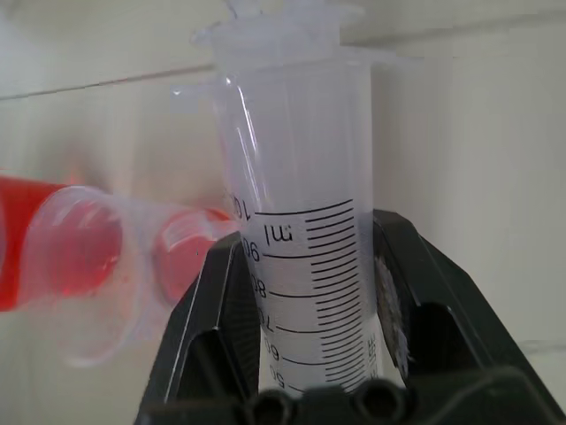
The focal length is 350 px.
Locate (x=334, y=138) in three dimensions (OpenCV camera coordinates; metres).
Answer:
(0.011, -0.015, 0.070)

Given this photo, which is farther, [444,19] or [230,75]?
[444,19]

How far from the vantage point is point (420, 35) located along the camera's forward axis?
160mm

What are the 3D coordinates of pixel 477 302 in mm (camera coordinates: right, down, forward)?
(36, 16, 62)

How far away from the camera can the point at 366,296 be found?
0.273 ft

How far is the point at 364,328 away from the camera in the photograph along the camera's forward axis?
86 mm

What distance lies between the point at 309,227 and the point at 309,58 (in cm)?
3.4

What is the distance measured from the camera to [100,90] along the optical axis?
24.1cm

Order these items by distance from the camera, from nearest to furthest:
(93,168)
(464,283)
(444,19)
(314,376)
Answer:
(464,283)
(314,376)
(444,19)
(93,168)

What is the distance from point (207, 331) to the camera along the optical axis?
60mm

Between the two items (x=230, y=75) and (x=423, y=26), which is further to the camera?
(x=423, y=26)

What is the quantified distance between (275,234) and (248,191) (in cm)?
1.1

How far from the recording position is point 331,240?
0.074 metres

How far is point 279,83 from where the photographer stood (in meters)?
0.068

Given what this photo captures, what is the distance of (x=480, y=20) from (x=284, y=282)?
155 millimetres

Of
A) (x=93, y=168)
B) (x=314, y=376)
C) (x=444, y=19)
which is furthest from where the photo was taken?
(x=93, y=168)

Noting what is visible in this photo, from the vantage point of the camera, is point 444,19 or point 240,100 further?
point 444,19

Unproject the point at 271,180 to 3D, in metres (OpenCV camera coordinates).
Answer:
(-0.001, -0.007, 0.072)

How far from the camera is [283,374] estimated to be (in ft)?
0.296

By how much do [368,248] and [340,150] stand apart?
24 mm

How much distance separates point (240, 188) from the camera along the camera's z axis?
7.7 cm

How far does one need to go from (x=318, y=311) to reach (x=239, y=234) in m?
0.027
